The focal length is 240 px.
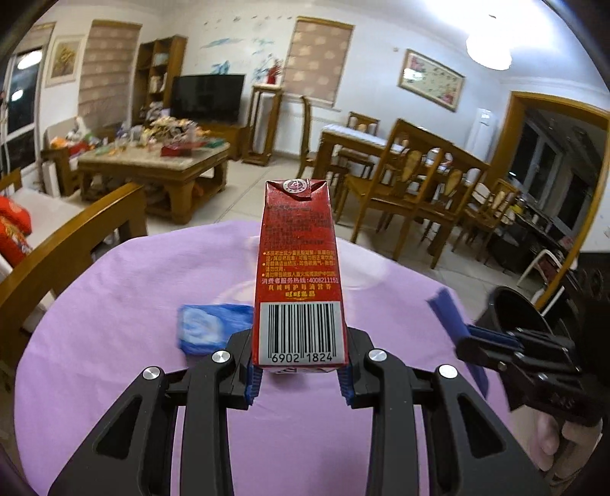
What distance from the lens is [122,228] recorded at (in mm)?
757

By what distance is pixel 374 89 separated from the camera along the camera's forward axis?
8.699 ft

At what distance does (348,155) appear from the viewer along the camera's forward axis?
260.1 cm

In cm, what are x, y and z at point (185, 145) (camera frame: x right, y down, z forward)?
(-87.8, -85.1, 151.8)

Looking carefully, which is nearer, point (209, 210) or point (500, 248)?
point (209, 210)

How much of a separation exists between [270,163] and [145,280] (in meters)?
3.225

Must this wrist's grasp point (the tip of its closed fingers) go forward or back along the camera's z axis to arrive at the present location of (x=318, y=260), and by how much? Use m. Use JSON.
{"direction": "back", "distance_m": 0.037}

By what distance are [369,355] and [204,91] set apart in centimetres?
372.7

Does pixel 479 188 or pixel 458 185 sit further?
pixel 479 188

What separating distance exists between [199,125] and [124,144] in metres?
1.469

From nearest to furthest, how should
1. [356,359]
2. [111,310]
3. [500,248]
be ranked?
[356,359] → [111,310] → [500,248]

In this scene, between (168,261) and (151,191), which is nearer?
(168,261)

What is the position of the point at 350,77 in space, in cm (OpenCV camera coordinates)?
(72.4, -255.3, 260.4)

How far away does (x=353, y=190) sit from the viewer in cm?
168.3

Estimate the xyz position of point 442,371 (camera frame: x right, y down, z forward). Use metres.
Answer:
(0.048, 0.039, 0.062)

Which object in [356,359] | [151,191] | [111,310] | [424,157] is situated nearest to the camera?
[356,359]

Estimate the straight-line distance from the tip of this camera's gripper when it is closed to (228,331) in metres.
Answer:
0.100

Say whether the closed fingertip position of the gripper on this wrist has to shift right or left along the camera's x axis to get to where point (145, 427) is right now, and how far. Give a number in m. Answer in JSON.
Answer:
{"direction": "left", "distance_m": 0.042}

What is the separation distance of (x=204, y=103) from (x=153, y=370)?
12.066 feet

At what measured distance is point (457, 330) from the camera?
0.137m

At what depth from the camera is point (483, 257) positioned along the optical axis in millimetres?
2417

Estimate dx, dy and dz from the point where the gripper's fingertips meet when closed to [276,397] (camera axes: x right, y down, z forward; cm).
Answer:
(-2.0, 8.7, 4.6)

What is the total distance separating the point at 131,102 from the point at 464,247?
5592 millimetres

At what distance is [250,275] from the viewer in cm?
28.6

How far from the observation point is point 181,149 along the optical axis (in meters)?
1.459

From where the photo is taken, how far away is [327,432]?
155 mm

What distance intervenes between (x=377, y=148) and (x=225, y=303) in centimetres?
174.0
